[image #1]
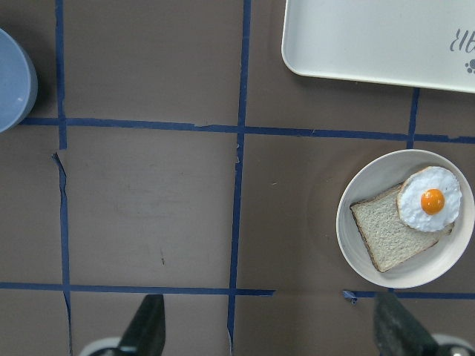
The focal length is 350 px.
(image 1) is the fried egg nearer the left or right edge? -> right
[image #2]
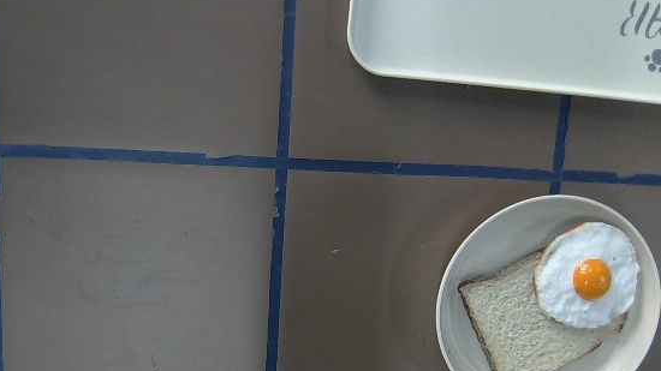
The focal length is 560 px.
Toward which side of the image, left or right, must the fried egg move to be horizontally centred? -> left
